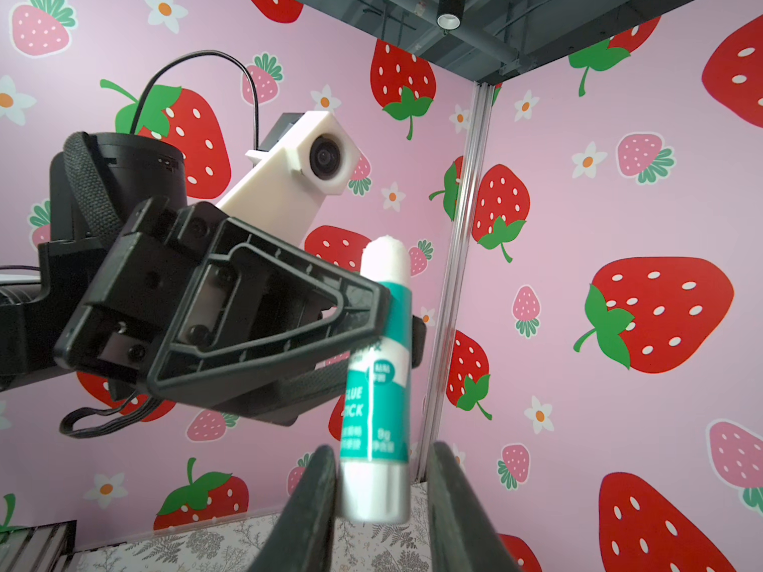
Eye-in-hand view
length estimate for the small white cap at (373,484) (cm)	1.8
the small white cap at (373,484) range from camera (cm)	8.7
